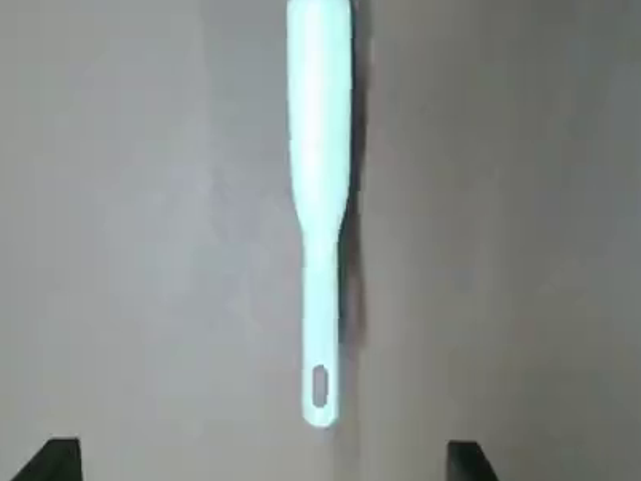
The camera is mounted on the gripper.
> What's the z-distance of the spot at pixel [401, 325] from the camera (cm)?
47.5
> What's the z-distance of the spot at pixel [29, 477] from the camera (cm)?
12.3
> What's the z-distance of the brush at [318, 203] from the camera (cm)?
40.5
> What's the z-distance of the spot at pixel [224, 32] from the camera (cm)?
42.7
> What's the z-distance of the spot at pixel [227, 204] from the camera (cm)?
45.8
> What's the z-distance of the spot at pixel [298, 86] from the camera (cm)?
39.2
